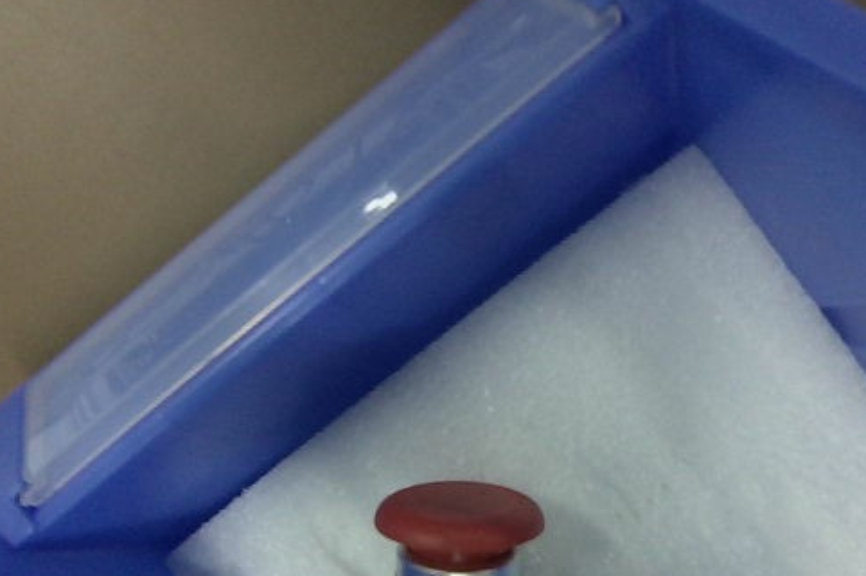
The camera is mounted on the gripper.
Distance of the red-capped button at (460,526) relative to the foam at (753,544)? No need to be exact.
Approx. 8 cm
